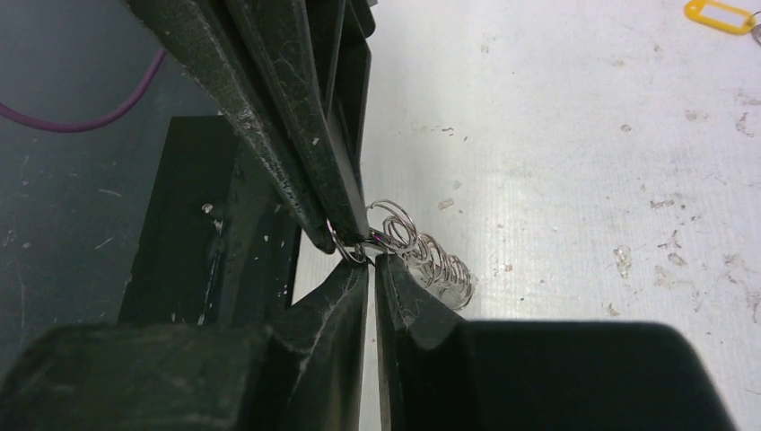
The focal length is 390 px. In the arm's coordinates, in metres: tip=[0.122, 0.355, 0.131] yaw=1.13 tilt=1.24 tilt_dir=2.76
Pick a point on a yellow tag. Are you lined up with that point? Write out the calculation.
Yellow tag: pixel (728, 18)
Going straight down, the gripper lands at: (369, 262)
Error right in the picture ≈ 0.262 m
Error up in the picture ≈ 0.216 m
Picture right, in the arm's axes = (cos(yaw), sin(yaw)) = (cos(1.13), sin(1.13)) = (0.427, 0.904)
Picture up, in the arm's axes = (-sin(yaw), cos(yaw)) = (-0.904, 0.427)
Move = error right × picture right + error up × picture up = 0.262 × (0.427, 0.904) + 0.216 × (-0.904, 0.427) = (-0.083, 0.329) m
Target = tip + move = (0.122, 0.355) + (-0.083, 0.329) = (0.039, 0.684) m
Distance to move = √((-0.083)² + 0.329²) = 0.339 m
Lined up (within 0.02 m)? 0.339 ≥ 0.02, so no
